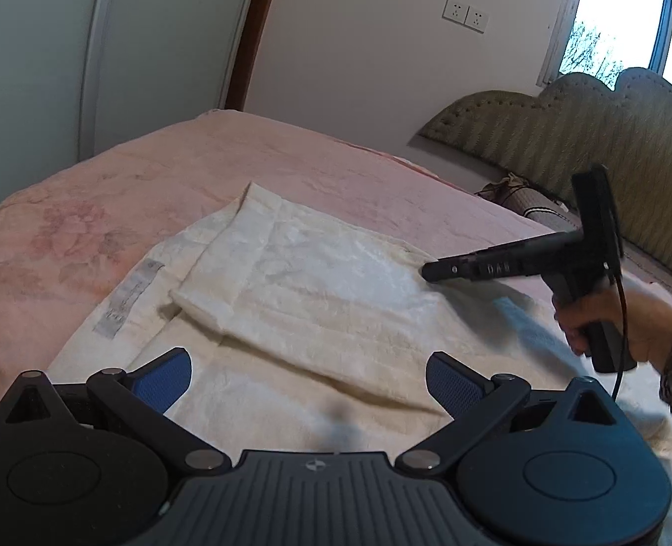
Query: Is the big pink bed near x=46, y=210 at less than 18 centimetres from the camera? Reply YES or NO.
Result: NO
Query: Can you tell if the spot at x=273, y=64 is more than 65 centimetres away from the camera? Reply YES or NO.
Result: YES
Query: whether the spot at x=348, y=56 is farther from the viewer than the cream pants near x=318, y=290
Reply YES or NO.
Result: YES
